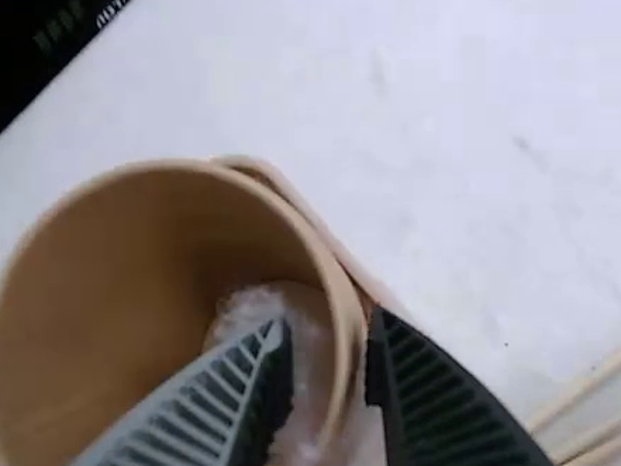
measured depth of the surface at (568, 27) (millimetres): 270
the surface at (430, 9) distance to camera (millimetres): 283
greater camera distance (the surface at (471, 159), the surface at (169, 417)): surface at (471, 159)
